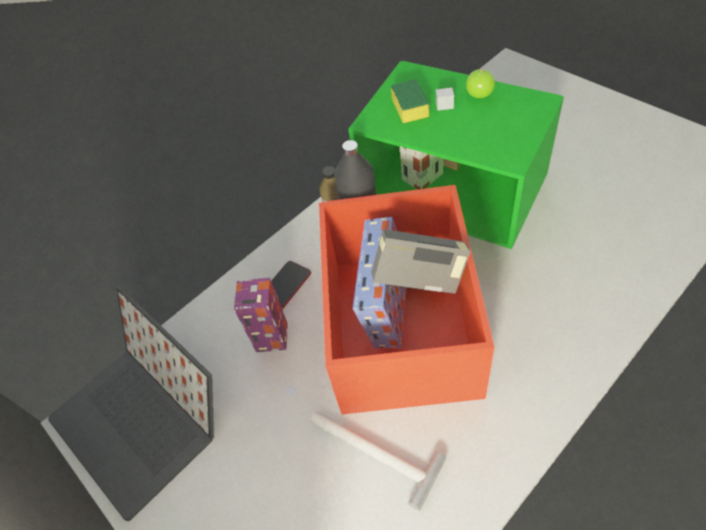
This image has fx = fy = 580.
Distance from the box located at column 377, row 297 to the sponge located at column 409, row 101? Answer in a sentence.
Taking depth into account, the sponge located at column 409, row 101 and the box located at column 377, row 297 are 502 mm apart.
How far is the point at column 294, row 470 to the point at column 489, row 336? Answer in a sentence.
Between the point at column 294, row 470 and the point at column 489, row 336, the distance is 469 mm.
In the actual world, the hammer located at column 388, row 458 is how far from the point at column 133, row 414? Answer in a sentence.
The real-world distance between the hammer located at column 388, row 458 and the point at column 133, row 414 is approximately 558 mm.
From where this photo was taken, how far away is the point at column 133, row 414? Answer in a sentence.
Relative to the camera, the point at column 133, row 414 sits at a depth of 1244 mm.
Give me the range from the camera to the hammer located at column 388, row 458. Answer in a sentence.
The estimated depth of the hammer located at column 388, row 458 from the camera is 1113 mm.
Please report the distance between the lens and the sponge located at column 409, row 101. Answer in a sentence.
Along the camera's viewing axis, the sponge located at column 409, row 101 is 1337 mm out.
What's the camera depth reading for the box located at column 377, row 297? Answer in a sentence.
From where the picture was taken, the box located at column 377, row 297 is about 1110 mm away.
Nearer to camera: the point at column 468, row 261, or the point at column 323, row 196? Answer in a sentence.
In this photo, of the point at column 468, row 261 and the point at column 323, row 196, the one closer to the camera is the point at column 468, row 261.
